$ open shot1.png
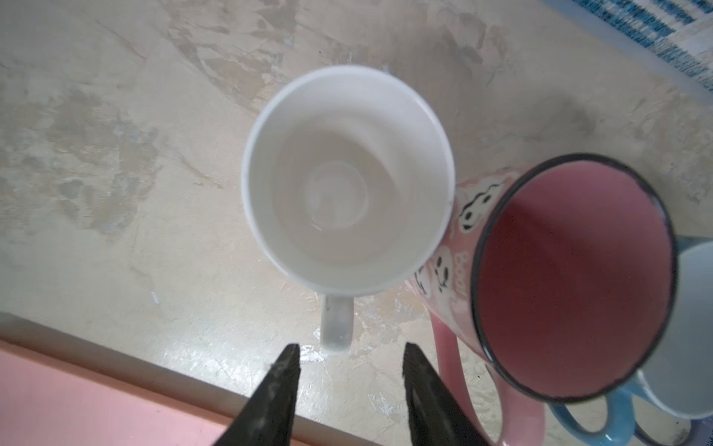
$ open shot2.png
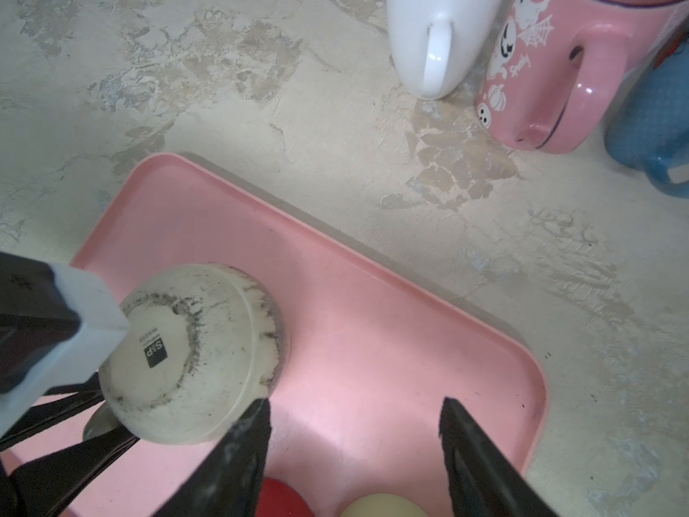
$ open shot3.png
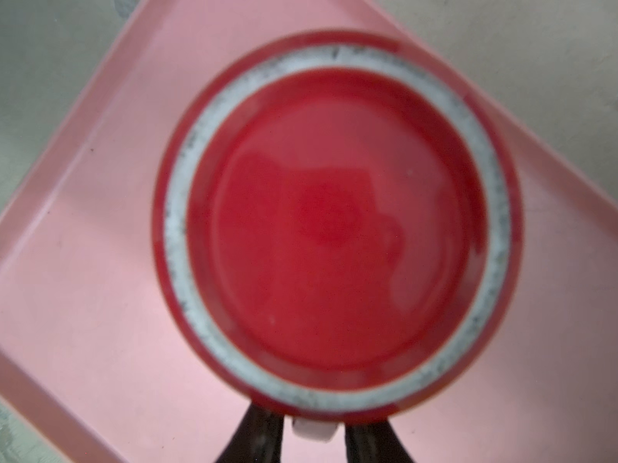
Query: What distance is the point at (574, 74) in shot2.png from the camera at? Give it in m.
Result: 0.158m
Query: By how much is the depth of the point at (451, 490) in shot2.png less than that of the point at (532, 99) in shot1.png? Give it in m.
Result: 0.128m
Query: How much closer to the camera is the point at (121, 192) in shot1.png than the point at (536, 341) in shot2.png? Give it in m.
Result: 0.032m
